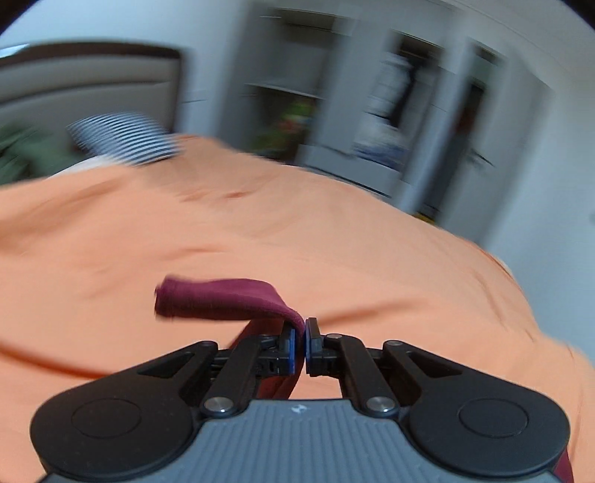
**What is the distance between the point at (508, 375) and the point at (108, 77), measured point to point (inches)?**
roughly 68.8 inches

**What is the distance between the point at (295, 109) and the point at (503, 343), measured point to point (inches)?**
roughly 107.2 inches

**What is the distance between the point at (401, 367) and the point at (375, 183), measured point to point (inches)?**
roughly 101.0 inches

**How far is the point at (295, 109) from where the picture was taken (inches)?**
roughly 99.4 inches

